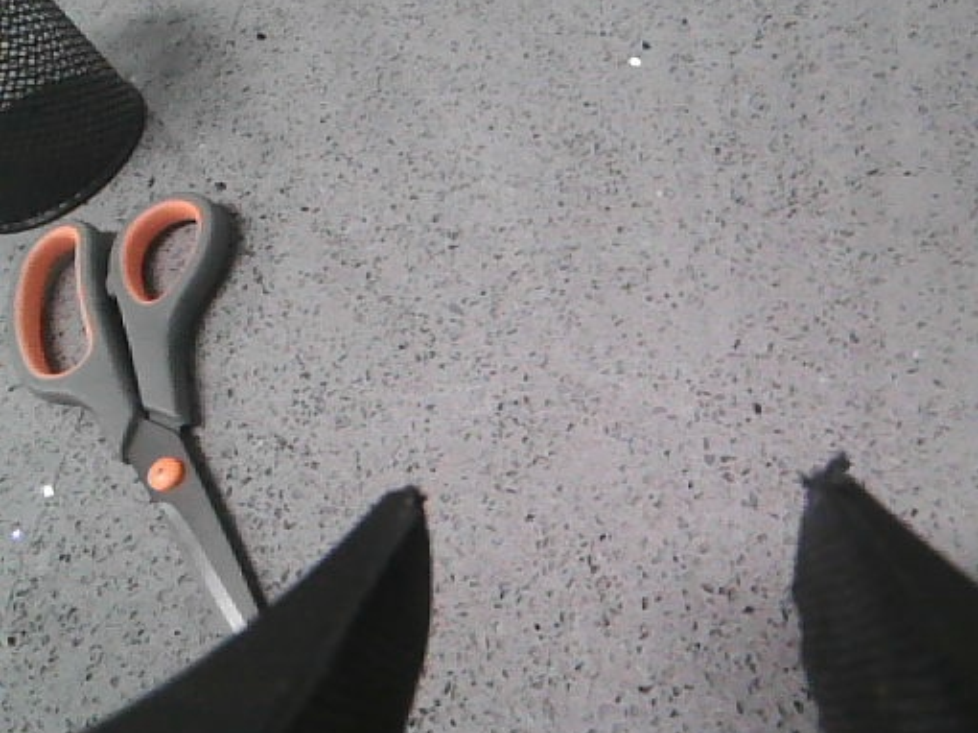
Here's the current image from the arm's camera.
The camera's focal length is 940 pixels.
lateral correction for the scissors at column 125, row 365: left 6.1 inches
the scissors at column 125, row 365 forward distance from tips along the tool axis: 6.9 inches
